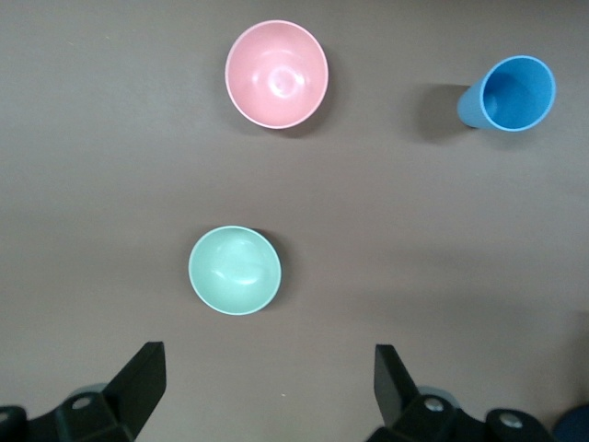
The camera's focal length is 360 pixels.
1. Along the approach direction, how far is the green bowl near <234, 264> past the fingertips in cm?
39.9 cm
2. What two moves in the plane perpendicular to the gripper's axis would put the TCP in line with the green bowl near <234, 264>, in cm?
left 8.5 cm and down 5.4 cm
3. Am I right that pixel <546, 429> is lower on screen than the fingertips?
yes
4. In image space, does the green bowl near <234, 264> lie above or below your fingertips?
above
